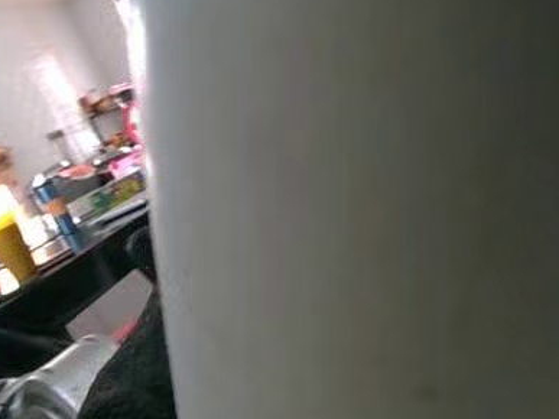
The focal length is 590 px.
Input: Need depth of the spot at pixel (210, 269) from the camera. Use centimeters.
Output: Roughly 5.6 cm from the viewpoint.
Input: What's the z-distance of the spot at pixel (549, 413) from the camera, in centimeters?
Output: Roughly 5.3 cm from the viewpoint.
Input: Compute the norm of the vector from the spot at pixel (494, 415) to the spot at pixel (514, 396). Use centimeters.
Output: approx 0.3 cm
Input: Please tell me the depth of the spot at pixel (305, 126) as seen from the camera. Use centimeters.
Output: 4.5 cm, roughly.
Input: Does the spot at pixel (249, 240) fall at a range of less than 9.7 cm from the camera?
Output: yes
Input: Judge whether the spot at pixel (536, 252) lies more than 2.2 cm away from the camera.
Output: yes
